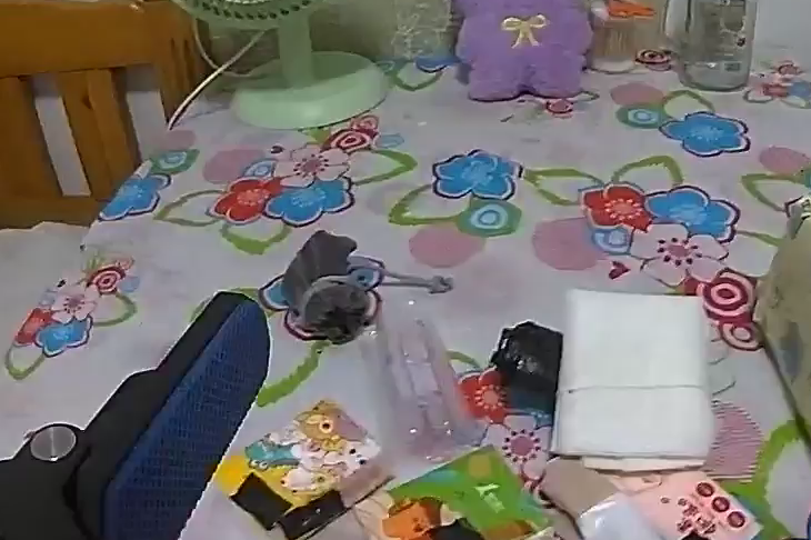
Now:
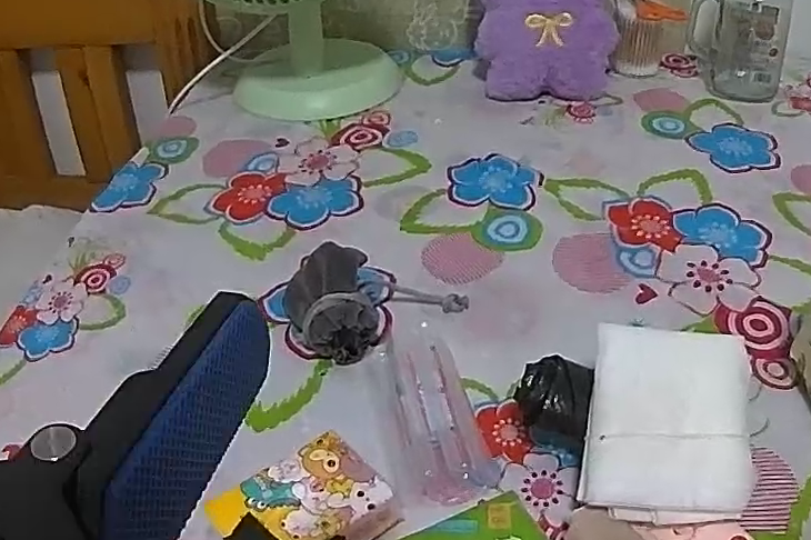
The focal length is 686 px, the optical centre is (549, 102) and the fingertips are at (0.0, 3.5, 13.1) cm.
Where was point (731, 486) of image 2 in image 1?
[694, 432]
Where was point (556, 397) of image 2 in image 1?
[529, 358]
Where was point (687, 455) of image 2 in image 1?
[651, 405]
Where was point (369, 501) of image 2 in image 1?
[360, 457]
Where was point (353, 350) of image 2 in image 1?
[347, 330]
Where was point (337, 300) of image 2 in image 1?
[330, 282]
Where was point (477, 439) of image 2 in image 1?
[460, 403]
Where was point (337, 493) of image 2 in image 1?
[331, 452]
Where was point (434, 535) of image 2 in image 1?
[420, 484]
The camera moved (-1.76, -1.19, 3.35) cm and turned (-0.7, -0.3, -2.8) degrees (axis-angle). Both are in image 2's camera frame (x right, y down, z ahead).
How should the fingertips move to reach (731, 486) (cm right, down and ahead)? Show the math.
In image 1: (694, 432)
Lens distortion: too large to triangulate
Estimated depth ≈ 24.8 cm
Right of the camera ≈ 7.6 cm
Down from the camera ≈ 16.1 cm
From the fingertips = (right, down, depth) − fingertips = (7.6, 16.1, 24.8) − (0.0, 3.5, 13.1) = (7.6, 12.6, 11.7) cm
If I closed now, would that point be between the fingertips? no
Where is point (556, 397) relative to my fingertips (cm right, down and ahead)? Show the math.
In image 1: (529, 358)
Lens distortion: too large to triangulate
Estimated depth ≈ 29.0 cm
Right of the camera ≈ 0.3 cm
Down from the camera ≈ 13.3 cm
From the fingertips = (right, down, depth) − fingertips = (0.3, 13.3, 29.0) − (0.0, 3.5, 13.1) = (0.3, 9.8, 15.9) cm
If I closed now, would that point be between the fingertips? no
